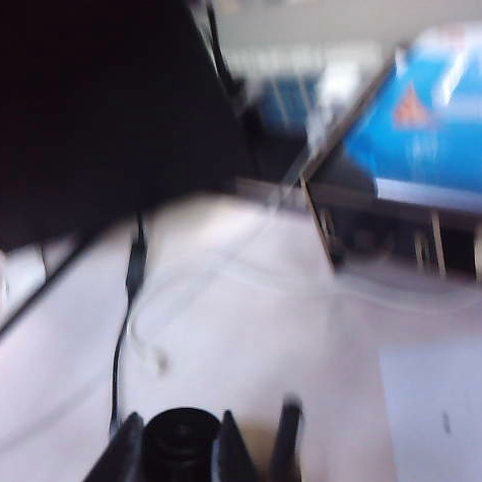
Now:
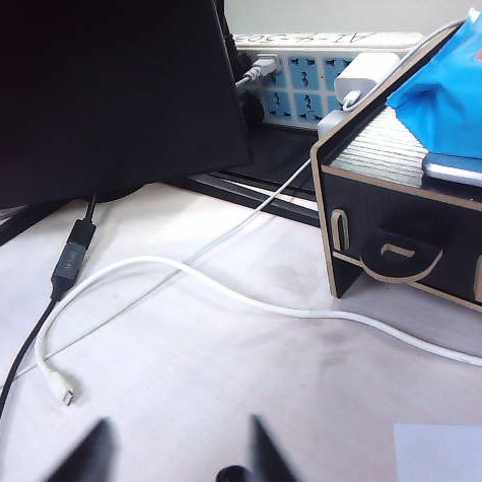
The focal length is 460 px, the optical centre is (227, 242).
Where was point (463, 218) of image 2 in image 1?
[401, 218]
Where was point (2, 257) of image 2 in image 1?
[79, 271]
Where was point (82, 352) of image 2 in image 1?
[161, 334]
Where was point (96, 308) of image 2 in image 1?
[163, 302]
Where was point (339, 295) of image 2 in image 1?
[336, 274]
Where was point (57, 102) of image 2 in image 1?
[110, 156]
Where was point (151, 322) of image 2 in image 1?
[205, 306]
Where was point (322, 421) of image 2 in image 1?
[332, 356]
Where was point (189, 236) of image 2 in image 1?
[220, 237]
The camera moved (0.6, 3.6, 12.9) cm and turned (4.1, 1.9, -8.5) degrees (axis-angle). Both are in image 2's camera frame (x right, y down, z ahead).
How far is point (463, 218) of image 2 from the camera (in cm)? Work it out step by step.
Match in image 1: (401, 218)
Lens distortion: small
With the camera's turn undone = (401, 218) rotated by (-4.1, -1.9, 8.5) degrees = (383, 275)
Parallax in x = 383 - 463 = -80 px
Pixels from centre = 383 - 227 = 156 px
Depth = (focal length × move right - pixels from centre × move ahead) / parallax = (460 × 0.6 - 156 × 12.9) / (-80) = (276 - 2012.4) / (-80) = -1736.4 / (-80) = 21.7 cm
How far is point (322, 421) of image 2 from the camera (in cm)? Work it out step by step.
Match in image 1: (332, 356)
Lens distortion: small
With the camera's turn undone = (332, 356) rotated by (-4.1, -1.9, 8.5) degrees = (298, 404)
Parallax in x = 298 - 322 = -24 px
Pixels from centre = 298 - 227 = 71 px
Depth = (focal length × move right - pixels from centre × move ahead) / parallax = (460 × 0.6 - 71 × 12.9) / (-24) = (276 - 915.9) / (-24) = -639.9 / (-24) = 26.7 cm
